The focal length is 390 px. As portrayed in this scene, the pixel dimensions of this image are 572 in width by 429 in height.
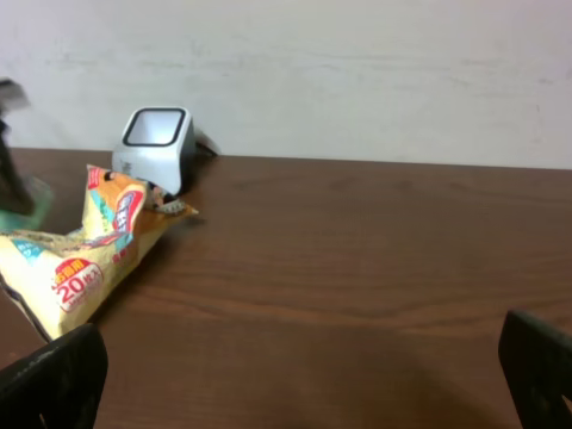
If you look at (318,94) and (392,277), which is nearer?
(392,277)

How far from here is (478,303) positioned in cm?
33.7

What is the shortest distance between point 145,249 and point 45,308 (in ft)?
0.33

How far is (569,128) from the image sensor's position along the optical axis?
53.5 cm

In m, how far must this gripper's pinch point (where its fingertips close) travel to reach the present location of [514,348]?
0.05

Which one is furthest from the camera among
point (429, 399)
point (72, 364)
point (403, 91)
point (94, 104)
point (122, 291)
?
point (94, 104)

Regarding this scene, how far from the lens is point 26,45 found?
22.73 inches

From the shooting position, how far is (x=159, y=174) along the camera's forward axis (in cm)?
49.0

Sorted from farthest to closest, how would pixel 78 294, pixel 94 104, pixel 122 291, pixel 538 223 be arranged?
pixel 94 104 > pixel 538 223 > pixel 122 291 > pixel 78 294

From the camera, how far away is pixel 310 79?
548 millimetres

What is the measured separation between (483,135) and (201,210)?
41.4 cm

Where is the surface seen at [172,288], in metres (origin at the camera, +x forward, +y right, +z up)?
(0.360, -0.105, -0.069)

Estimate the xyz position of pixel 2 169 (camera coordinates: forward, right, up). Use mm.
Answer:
(324, -235, 37)

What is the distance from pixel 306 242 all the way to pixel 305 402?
0.608ft

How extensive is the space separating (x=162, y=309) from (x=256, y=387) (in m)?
0.12

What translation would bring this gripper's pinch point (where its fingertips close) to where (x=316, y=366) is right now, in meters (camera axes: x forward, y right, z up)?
(0.191, 0.021, -0.078)

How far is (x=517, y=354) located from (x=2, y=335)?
370 mm

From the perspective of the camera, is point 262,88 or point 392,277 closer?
point 392,277

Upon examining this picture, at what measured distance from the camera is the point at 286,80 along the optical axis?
553mm

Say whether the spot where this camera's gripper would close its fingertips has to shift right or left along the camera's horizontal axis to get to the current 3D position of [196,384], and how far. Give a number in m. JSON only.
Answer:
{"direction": "left", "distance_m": 0.066}

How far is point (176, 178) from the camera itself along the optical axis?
493mm

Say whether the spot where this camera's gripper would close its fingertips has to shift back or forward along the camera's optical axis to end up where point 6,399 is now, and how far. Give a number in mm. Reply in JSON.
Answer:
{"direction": "back", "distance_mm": 30}

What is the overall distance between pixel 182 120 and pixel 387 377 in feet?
1.33

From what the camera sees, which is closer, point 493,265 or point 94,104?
point 493,265

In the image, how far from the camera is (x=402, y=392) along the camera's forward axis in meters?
0.27

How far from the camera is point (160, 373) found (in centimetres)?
28.4

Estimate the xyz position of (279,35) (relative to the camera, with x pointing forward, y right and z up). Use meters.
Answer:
(0.523, -0.009, 0.244)
